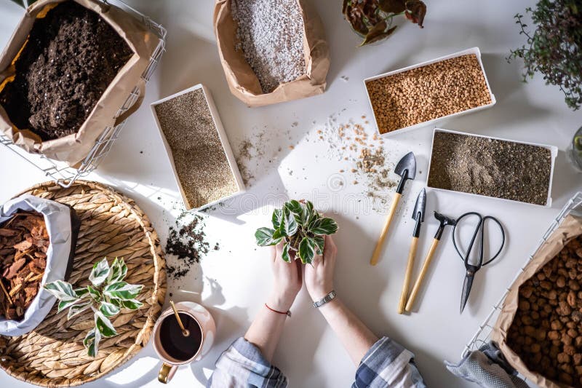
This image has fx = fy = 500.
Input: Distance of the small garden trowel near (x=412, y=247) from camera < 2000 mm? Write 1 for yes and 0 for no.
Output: 1
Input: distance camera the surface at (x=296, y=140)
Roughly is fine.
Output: 911 mm
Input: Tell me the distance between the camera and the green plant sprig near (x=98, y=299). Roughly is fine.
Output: 770 mm
